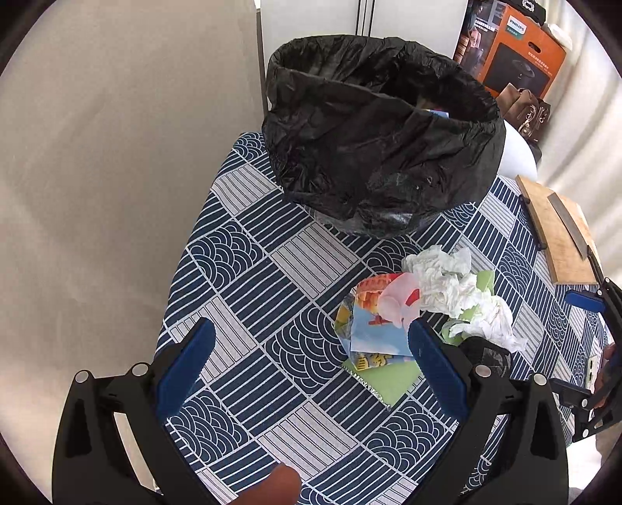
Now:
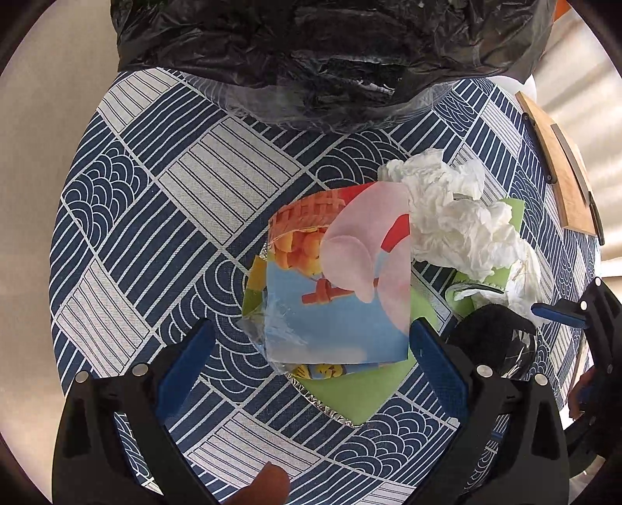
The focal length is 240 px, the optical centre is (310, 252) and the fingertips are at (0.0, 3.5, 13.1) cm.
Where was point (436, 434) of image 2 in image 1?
[442, 438]
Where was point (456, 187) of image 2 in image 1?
[450, 267]
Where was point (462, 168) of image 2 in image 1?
[456, 255]
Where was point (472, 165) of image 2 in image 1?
[463, 252]
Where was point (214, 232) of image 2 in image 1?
[308, 291]
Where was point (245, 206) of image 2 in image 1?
[327, 278]
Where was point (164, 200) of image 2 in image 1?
[275, 269]
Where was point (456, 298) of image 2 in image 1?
[451, 334]
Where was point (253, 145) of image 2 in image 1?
[330, 243]
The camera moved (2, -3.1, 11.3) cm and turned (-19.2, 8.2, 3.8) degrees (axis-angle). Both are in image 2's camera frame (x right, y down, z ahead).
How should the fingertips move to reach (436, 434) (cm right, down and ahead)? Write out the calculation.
Same point in image 1: (442, 438)
Lens distortion: large, but it has little effect on this depth
With the camera's turn undone = (442, 438) rotated by (19.2, -8.2, -3.8) degrees = (391, 320)
Disparity in y = 320 - 434 = -114 px
Pixels from centre = 320 - 252 = 68 px
Depth = (focal length * move down - pixels from centre * move ahead) / disparity = (240 * (-3.1) - 68 * 11.3) / (-114) = (-744 - 768.4) / (-114) = -1512.4 / (-114) = 13.3 cm
Right of the camera ~ 10.4 cm
Down from the camera ~ 15.0 cm
From the fingertips = (right, down, depth) - fingertips = (10.4, 15.0, 13.3) - (0.0, 3.5, 13.1) = (10.4, 11.5, 0.2) cm
Would the fingertips close on that exact spot? no
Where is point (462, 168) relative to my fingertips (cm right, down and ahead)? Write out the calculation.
Same point in image 1: (456, 255)
Lens distortion: large, but it has little effect on this depth
With the camera's turn undone = (456, 255) rotated by (19.2, -8.2, -3.8) degrees = (416, 166)
Disparity in x = 416 - 462 = -46 px
Pixels from centre = 416 - 310 = 106 px
Depth = (focal length * move right - pixels from centre * move ahead) / disparity = (240 * 2 - 106 * 11.3) / (-46) = (480 - 1197.8) / (-46) = -717.8 / (-46) = 15.6 cm
Right of the camera ~ 12.2 cm
Down from the camera ~ -6.8 cm
From the fingertips = (right, down, depth) - fingertips = (12.2, -6.8, 15.6) - (0.0, 3.5, 13.1) = (12.2, -10.3, 2.5) cm
Would the fingertips close on that exact spot? no
